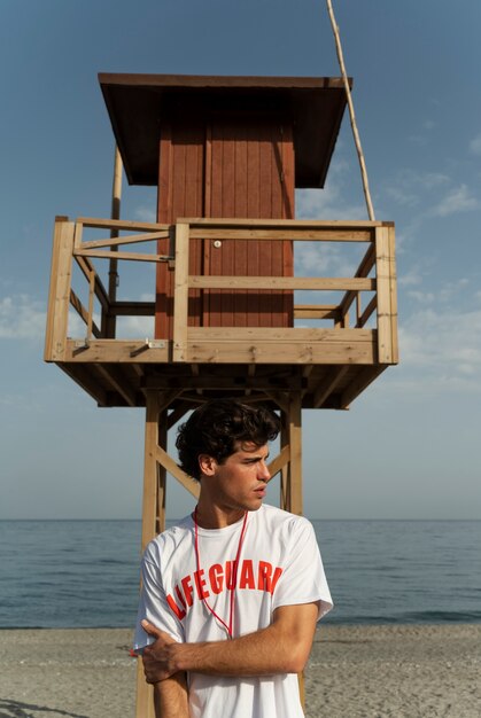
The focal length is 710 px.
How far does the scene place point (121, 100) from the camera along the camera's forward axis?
392 inches

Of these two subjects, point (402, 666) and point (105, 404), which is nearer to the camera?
point (105, 404)

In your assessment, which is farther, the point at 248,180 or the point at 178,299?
the point at 248,180

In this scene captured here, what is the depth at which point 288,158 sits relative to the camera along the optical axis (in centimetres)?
972

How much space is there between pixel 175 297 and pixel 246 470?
16.9 feet

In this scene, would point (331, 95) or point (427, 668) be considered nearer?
point (331, 95)

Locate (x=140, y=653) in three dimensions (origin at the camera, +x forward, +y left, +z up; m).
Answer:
(2.64, 0.37, -1.10)

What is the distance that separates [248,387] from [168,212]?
2627 millimetres

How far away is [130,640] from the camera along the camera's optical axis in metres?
22.3

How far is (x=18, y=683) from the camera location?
15.2m

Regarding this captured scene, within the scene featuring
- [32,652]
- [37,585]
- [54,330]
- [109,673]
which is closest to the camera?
[54,330]

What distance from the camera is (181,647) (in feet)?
8.19

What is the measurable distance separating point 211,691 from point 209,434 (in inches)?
36.3

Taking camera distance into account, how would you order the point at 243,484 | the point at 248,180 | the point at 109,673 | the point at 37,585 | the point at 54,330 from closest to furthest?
the point at 243,484 < the point at 54,330 < the point at 248,180 < the point at 109,673 < the point at 37,585

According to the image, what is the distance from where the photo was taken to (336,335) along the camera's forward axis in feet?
25.4

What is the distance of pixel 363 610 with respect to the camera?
35.0 metres

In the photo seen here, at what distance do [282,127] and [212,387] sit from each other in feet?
12.5

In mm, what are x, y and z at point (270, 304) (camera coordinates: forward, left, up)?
(9078, -382, 698)

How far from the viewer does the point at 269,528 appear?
267cm

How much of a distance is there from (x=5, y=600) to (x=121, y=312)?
3436cm

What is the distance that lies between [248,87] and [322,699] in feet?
36.1

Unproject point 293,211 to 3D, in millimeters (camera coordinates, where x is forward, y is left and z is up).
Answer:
(9531, -710, 1982)

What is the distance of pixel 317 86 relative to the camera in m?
9.56
